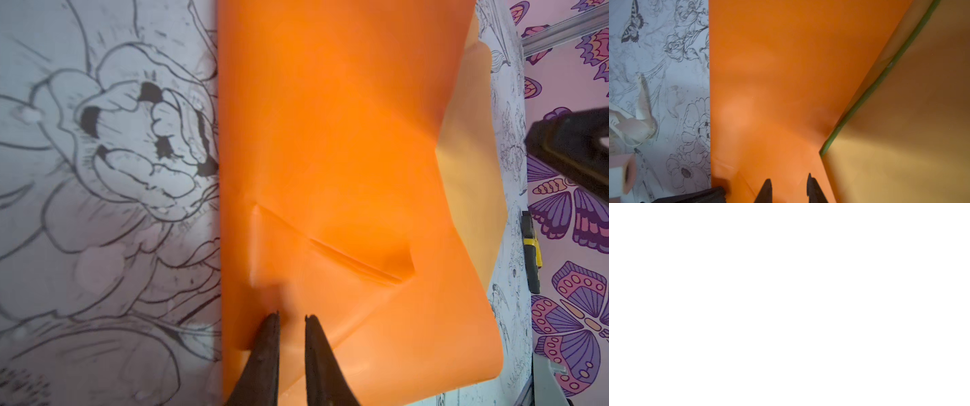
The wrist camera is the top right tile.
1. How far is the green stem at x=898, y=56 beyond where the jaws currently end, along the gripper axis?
About 7.4 centimeters along the axis.
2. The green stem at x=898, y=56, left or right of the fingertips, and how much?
10.2 centimeters to the right, roughly.
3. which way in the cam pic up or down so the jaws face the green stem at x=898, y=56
Camera frame says up.
